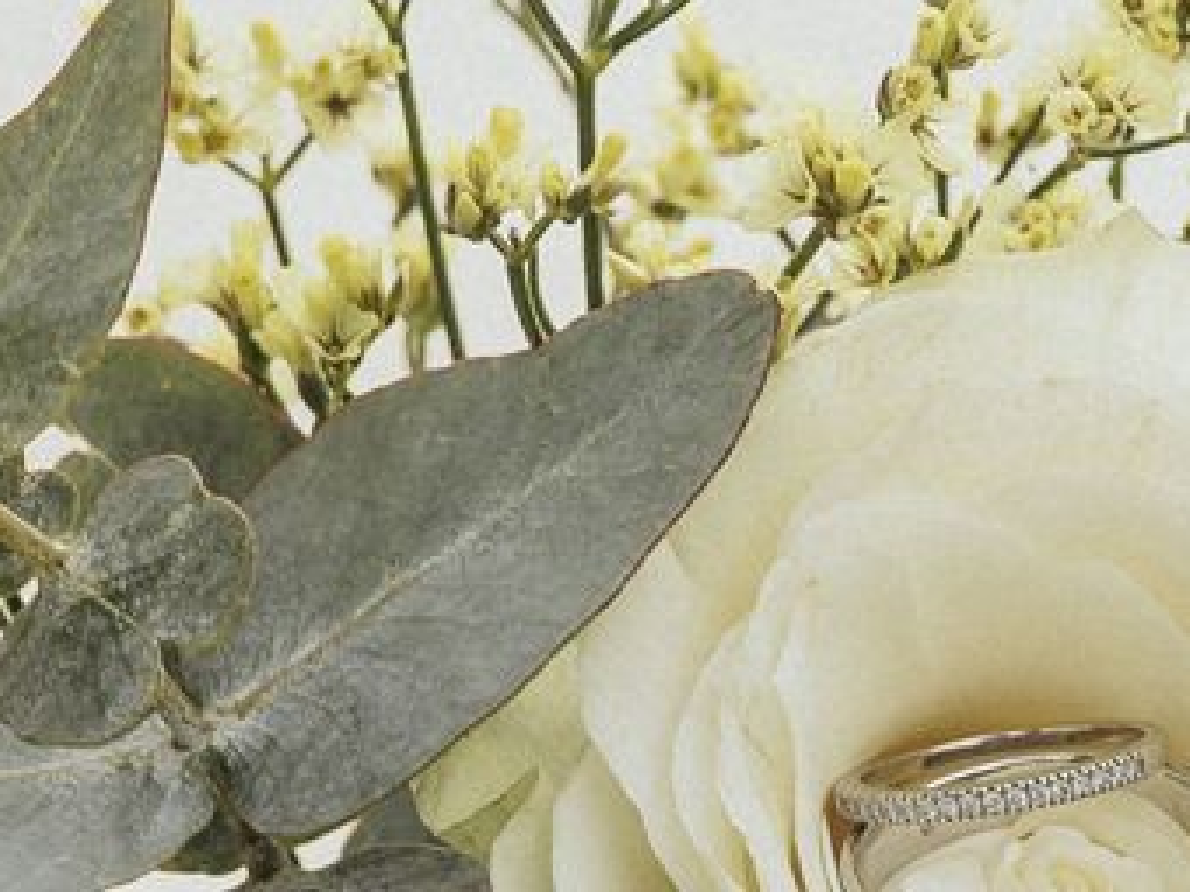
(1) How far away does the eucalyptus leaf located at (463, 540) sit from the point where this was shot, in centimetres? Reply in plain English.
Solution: It's 26.7 cm away.
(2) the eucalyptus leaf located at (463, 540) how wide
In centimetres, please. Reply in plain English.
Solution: Close to 1.8 cm.
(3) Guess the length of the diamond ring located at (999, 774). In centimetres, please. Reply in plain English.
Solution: It measures roughly 2.0 cm.
